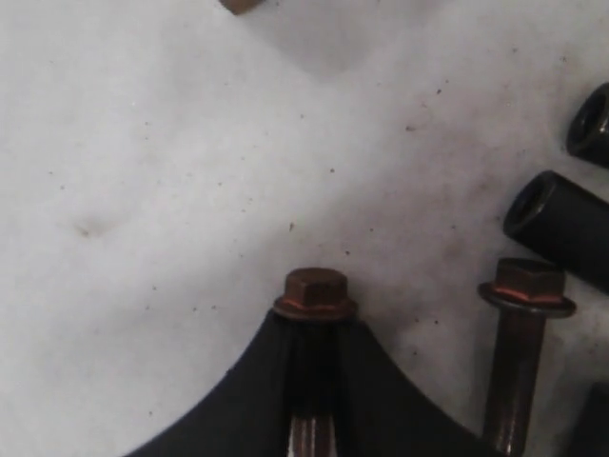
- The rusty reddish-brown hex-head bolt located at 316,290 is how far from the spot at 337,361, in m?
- Approximately 0.018 meters.
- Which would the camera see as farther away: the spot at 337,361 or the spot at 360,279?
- The spot at 360,279.
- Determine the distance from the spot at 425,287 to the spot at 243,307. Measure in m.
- Approximately 0.048 meters.
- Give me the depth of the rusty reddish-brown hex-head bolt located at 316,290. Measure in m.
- Approximately 0.111 meters.
